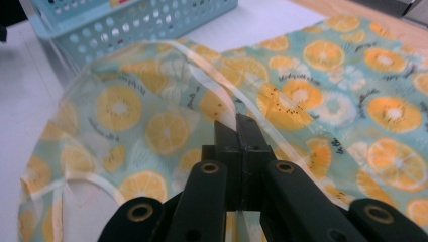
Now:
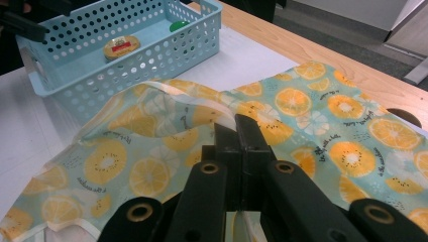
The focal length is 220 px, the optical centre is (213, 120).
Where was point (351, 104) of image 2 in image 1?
[391, 57]
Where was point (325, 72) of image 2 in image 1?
[360, 24]
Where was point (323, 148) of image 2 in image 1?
[360, 104]
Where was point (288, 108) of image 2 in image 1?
[318, 62]
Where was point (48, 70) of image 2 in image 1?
[50, 20]
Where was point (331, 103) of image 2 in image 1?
[368, 56]
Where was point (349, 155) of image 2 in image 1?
[391, 110]
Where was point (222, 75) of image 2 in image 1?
[242, 29]
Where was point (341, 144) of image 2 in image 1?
[381, 99]
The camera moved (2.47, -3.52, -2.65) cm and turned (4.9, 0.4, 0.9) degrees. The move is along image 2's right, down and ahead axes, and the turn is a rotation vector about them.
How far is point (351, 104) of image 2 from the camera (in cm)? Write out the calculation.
Same point in image 1: (391, 57)
Lens distortion: small
Without the rotation = (391, 57) rotated by (-4.9, -0.4, -0.9) degrees = (384, 75)
Shift in x = 384 − 351 = 33 px
Pixels from centre = 384 − 213 = 171 px
Depth = (focal length × move right − pixels from centre × move ahead) ÷ shift = (220 × 2.47 − 171 × (-2.65)) ÷ 33 = (543.4 − (-453.15)) ÷ 33 = 996.55 ÷ 33 = 30.2 cm
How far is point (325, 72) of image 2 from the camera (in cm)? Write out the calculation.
Same point in image 1: (360, 24)
Lens distortion: small
Without the rotation = (360, 24) rotated by (-4.9, -0.4, -0.9) degrees = (352, 44)
Shift in y = 44 − 72 = -28 px
Pixels from centre = 44 − 120 = -76 px
Depth = (focal length × move down − pixels from centre × move ahead) ÷ shift = (220 × (-3.52) − (-76) × (-2.65)) ÷ (-28) = (-774.4 − 201.4) ÷ (-28) = -975.8 ÷ (-28) = 34.9 cm
